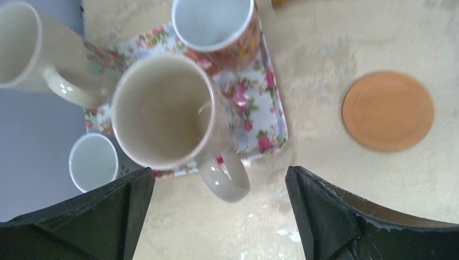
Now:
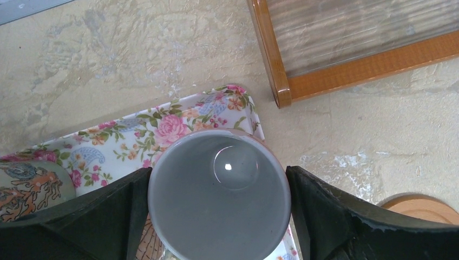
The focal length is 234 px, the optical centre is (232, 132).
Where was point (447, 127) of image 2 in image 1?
[410, 17]
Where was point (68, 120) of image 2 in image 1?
[133, 35]
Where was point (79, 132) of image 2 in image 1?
[139, 36]
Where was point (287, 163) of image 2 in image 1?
[281, 55]
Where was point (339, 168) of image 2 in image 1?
[320, 55]
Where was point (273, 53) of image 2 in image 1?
out of view
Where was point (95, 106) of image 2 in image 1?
[151, 24]
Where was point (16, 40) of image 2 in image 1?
out of view
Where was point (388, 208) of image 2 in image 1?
[359, 80]
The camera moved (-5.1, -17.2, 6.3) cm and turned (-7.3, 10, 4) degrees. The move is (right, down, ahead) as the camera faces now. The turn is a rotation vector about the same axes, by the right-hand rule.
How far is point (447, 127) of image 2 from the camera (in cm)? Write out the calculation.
In image 1: (410, 17)
Lens distortion: small
Without the rotation = (410, 17) rotated by (7.3, -10, -4) degrees = (354, -18)
Shift in y = -18 - 127 = -145 px
Pixels from centre = -18 - 132 = -150 px
Depth = (focal length * move down - pixels from centre * move ahead) / shift = (234 * (-17.2) - (-150) * 6.3) / (-145) = (-4024.8 - (-945)) / (-145) = -3079.8 / (-145) = 21.2 cm
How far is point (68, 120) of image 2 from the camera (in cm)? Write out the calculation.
In image 1: (133, 35)
Lens distortion: small
Without the rotation = (133, 35) rotated by (7.3, -10, -4) degrees = (62, -5)
Shift in y = -5 - 120 = -125 px
Pixels from centre = -5 - 132 = -137 px
Depth = (focal length * move down - pixels from centre * move ahead) / shift = (234 * (-17.2) - (-137) * 6.3) / (-125) = (-4024.8 - (-863.1)) / (-125) = -3161.7 / (-125) = 25.3 cm
